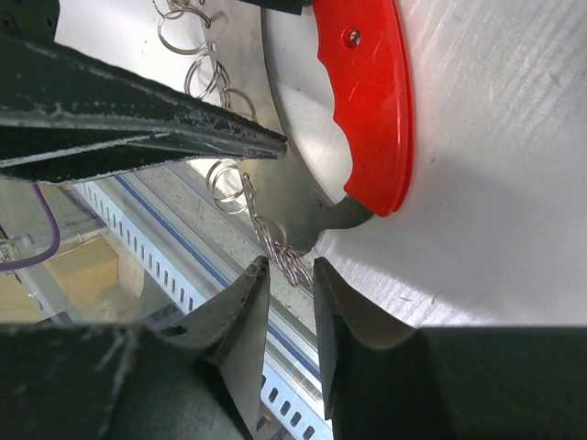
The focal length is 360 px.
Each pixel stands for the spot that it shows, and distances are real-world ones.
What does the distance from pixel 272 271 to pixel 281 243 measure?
0.089 ft

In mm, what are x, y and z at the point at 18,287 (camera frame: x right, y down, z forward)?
(-552, 130, 706)

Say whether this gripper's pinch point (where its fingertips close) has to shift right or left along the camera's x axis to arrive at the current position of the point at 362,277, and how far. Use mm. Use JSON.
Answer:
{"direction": "right", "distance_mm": 30}

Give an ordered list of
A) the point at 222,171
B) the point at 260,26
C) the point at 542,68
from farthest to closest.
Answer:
the point at 222,171 → the point at 260,26 → the point at 542,68

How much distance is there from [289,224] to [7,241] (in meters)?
0.697

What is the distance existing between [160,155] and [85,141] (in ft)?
0.083

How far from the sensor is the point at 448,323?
13.2 cm

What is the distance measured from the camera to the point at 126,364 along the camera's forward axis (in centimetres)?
3.2

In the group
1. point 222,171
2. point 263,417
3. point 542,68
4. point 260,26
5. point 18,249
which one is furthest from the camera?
point 18,249

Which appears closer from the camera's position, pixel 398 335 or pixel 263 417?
pixel 398 335

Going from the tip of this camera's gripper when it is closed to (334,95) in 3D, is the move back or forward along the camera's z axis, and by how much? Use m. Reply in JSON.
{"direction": "back", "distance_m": 0.024}

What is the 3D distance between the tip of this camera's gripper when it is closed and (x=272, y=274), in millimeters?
47

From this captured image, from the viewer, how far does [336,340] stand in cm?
7.5

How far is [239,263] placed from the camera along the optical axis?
21.1 cm

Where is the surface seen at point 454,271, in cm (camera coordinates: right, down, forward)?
(5.6, 1.7, 12.4)

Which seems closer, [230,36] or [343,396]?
[343,396]

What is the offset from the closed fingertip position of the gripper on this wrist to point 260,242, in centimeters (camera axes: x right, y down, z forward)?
(-1.6, -0.7, 3.5)

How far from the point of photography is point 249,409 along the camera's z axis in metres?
0.084

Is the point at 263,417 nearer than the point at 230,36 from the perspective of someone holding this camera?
No

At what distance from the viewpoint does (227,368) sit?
5.6 cm

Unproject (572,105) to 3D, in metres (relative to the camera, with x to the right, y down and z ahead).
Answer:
(0.071, -0.030, 0.090)

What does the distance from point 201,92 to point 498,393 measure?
18.2cm

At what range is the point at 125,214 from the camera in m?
0.289

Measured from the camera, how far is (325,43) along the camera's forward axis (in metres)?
0.121

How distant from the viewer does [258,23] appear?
14.5 cm

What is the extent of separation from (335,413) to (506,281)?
73 millimetres

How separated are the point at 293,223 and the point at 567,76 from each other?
11.0 centimetres
